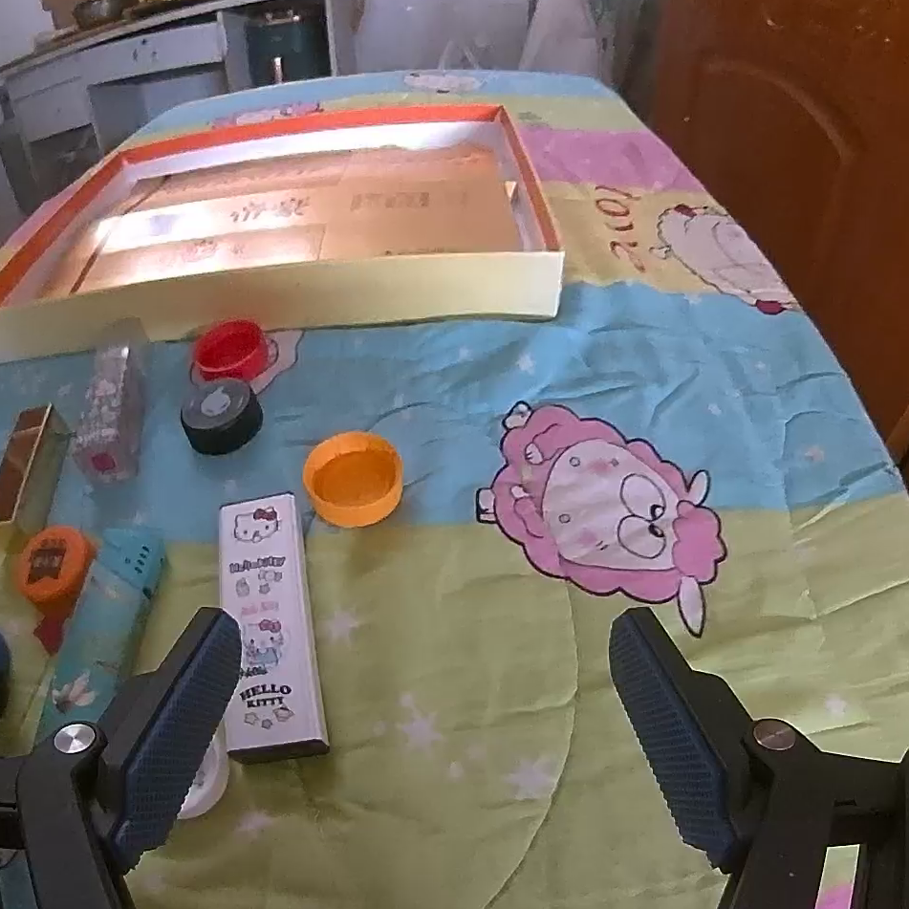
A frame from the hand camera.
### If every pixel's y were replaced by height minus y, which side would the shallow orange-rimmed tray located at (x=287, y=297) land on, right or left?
left

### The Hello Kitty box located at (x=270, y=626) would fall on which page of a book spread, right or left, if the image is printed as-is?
left

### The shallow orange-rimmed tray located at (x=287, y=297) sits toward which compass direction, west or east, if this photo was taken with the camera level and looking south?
east

